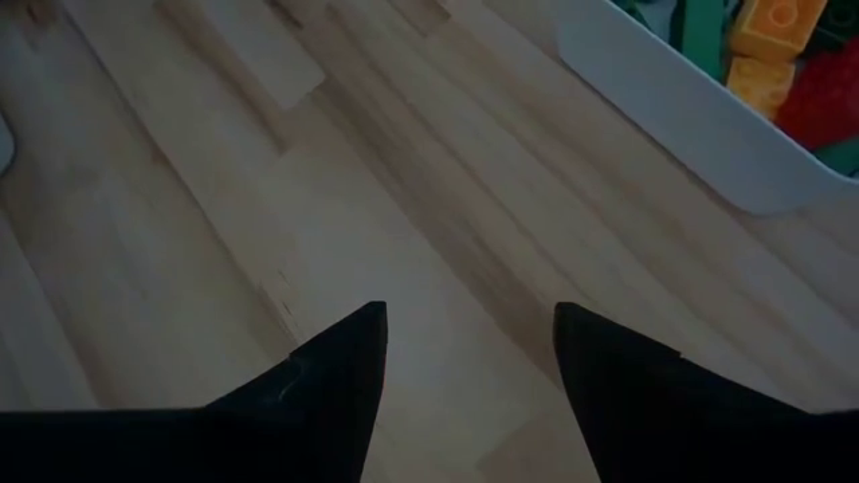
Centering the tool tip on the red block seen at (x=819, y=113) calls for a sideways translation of 18.1 cm right.
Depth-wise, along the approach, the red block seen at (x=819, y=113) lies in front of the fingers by 13.0 cm.
